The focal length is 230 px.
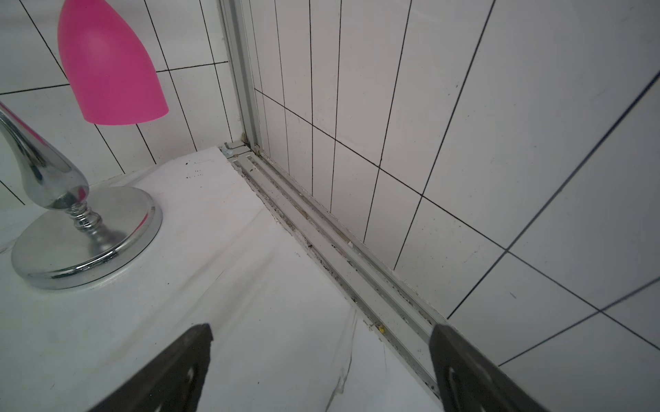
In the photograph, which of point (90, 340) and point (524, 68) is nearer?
point (524, 68)

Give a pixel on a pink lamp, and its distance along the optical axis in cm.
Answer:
[107,64], 23.1 cm

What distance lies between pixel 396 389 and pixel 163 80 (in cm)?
50.8

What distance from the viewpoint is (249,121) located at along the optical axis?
48.7 centimetres

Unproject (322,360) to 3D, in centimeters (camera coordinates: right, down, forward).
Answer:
(0.1, 13.3, 21.2)

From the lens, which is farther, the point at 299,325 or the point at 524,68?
the point at 299,325

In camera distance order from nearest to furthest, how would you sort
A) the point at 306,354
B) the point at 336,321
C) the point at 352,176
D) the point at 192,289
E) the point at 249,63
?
the point at 306,354 < the point at 336,321 < the point at 192,289 < the point at 352,176 < the point at 249,63

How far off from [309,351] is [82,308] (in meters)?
0.24

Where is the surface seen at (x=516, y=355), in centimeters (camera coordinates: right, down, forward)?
(19.1, 13.6, 22.5)

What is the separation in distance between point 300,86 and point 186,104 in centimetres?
22.5

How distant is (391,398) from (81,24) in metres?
0.42

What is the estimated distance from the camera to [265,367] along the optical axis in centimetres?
20.8

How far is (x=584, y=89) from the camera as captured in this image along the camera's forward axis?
0.433ft

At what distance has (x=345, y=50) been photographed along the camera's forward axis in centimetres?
25.7

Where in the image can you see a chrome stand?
(81, 229)

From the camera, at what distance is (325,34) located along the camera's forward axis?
0.27 m

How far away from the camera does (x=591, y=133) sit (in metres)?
0.14

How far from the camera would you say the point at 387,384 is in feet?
0.66

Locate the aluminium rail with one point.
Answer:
(322,229)

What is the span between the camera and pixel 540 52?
140 mm
